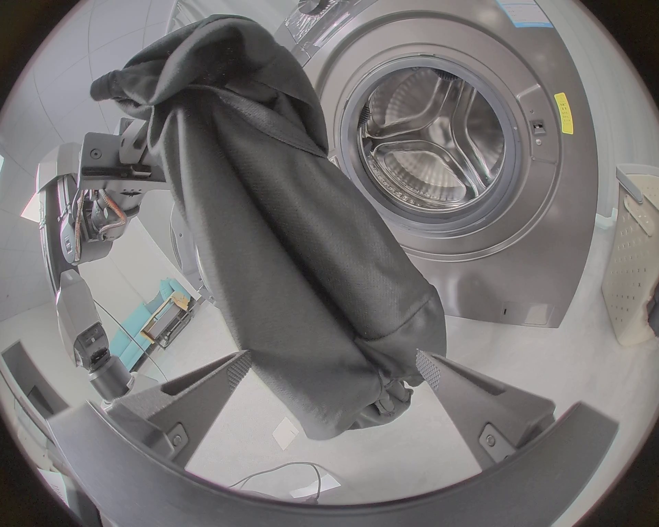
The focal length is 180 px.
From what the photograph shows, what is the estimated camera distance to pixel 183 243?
0.359 meters

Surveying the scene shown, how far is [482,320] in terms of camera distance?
383 millimetres

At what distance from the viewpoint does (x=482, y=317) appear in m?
0.379

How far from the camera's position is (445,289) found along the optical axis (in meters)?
0.412

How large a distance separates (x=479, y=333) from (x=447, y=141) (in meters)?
0.551

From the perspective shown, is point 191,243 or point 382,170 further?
point 382,170

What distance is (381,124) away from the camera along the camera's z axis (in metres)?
0.489

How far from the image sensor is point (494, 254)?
0.270m

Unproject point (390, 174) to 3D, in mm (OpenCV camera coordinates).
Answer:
(223, -330, 602)

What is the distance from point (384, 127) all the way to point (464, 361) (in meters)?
0.737

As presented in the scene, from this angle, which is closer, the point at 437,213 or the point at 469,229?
the point at 469,229

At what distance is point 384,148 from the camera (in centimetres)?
54.2

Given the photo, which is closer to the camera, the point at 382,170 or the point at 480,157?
the point at 480,157

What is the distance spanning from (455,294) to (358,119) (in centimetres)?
47.0

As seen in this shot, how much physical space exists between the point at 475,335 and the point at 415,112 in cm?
65.7

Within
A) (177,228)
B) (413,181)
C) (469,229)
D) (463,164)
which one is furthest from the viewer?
(413,181)

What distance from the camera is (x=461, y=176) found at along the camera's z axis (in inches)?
17.45

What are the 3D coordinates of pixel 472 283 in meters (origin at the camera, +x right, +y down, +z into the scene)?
(0.329, 0.046, 0.344)

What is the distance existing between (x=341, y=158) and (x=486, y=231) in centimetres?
32.9

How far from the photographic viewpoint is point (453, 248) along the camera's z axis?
1.106ft

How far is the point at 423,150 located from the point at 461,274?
397 millimetres

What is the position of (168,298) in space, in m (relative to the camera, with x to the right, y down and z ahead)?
(-2.425, 0.529, 2.086)

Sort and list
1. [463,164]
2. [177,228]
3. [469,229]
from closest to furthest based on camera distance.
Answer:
[469,229], [177,228], [463,164]
